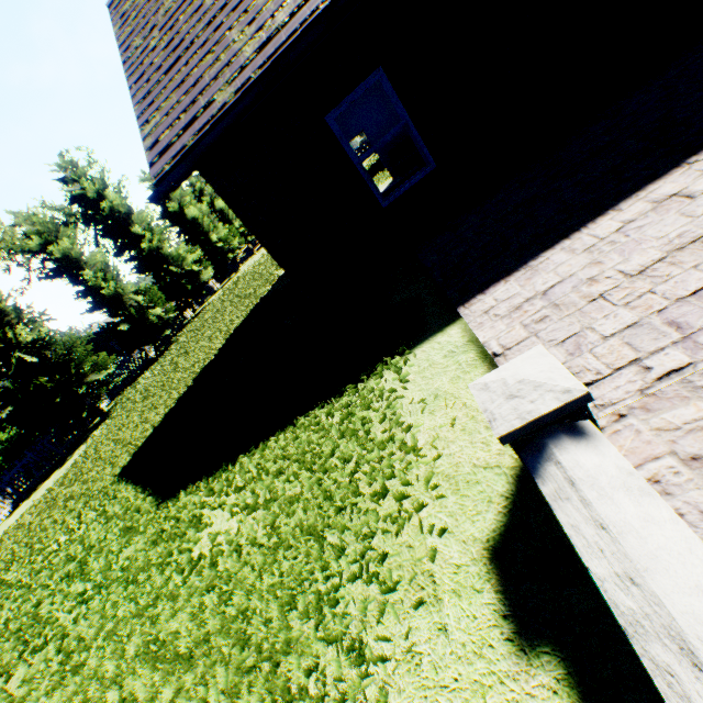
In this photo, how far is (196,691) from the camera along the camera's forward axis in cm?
247

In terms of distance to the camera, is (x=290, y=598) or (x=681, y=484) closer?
(x=681, y=484)

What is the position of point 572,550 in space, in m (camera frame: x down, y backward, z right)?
(1.00, -1.76, 1.11)

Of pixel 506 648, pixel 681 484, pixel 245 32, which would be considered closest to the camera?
pixel 681 484

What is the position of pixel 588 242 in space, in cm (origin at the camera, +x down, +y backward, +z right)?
(-97, -313, 211)

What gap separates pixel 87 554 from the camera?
546cm

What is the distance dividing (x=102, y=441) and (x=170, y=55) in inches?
461

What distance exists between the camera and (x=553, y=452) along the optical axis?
160 cm

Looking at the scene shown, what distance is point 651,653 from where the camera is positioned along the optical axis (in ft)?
3.40

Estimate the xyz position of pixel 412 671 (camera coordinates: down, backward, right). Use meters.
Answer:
(1.67, -1.83, 0.32)

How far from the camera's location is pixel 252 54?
5.06m

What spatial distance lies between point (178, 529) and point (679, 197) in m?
6.00

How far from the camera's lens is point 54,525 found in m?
7.96

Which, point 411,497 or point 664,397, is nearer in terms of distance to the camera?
point 664,397

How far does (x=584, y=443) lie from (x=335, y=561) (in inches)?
74.8

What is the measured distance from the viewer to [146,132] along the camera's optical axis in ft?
19.7

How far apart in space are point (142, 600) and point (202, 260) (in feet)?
94.3

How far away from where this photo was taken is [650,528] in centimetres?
121

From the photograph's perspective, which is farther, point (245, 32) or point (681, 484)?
point (245, 32)

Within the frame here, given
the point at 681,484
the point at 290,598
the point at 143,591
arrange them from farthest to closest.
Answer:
the point at 143,591
the point at 290,598
the point at 681,484

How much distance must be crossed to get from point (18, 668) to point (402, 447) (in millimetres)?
5513

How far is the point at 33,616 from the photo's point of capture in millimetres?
4961

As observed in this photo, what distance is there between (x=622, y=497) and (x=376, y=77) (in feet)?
19.4
